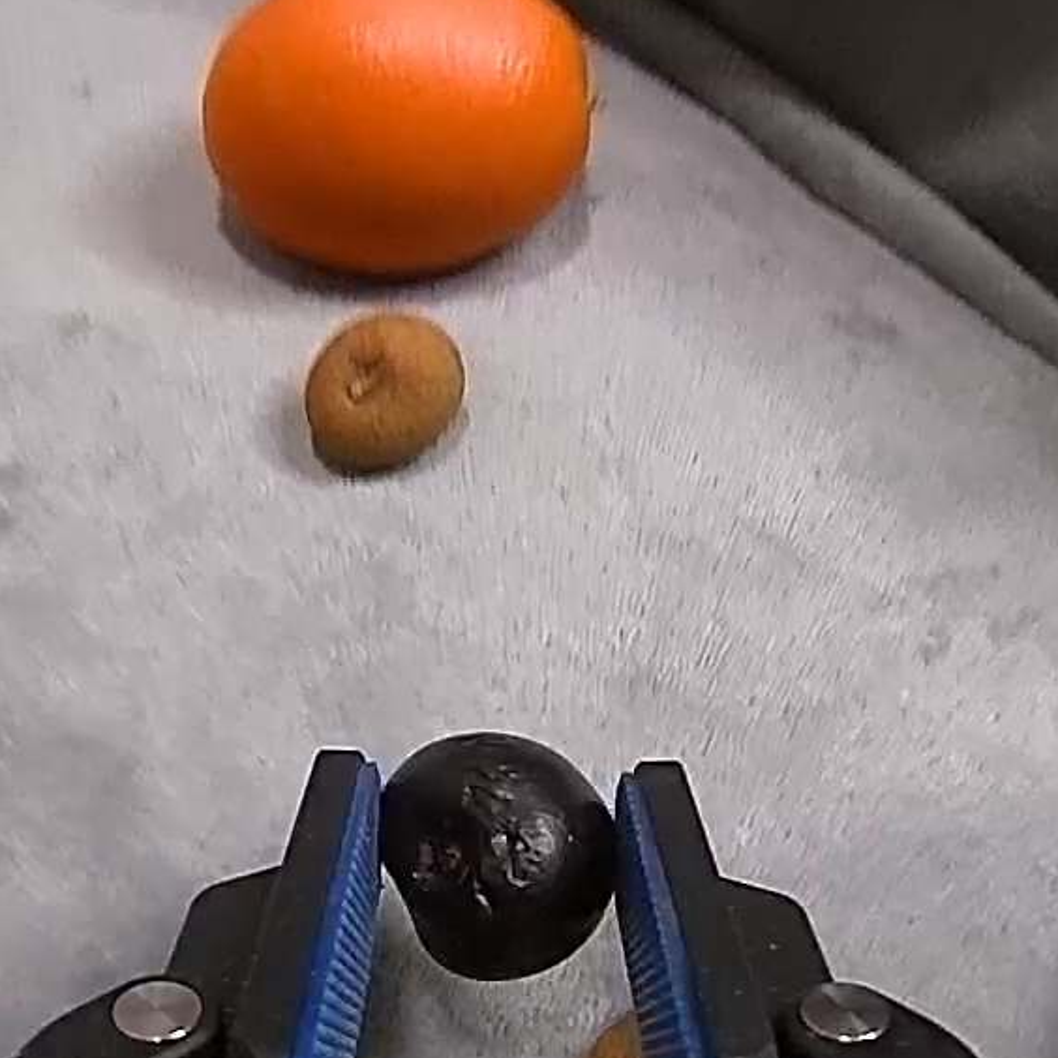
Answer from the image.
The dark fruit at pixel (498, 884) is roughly 2.3 centimetres across.
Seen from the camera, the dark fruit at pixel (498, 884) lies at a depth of 11.4 centimetres.
